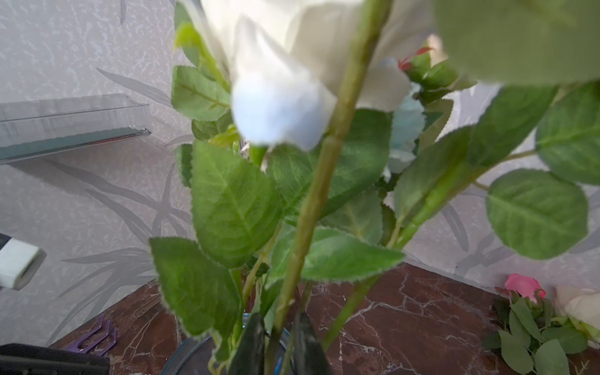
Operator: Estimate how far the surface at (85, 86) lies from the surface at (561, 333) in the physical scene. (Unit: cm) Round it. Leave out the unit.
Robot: 89
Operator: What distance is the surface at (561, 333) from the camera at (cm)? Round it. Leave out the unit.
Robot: 39
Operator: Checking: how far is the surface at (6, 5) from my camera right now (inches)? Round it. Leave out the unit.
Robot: 14
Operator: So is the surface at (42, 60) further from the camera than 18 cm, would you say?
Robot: Yes.
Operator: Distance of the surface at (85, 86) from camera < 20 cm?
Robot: No.
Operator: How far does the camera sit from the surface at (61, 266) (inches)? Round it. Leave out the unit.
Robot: 18
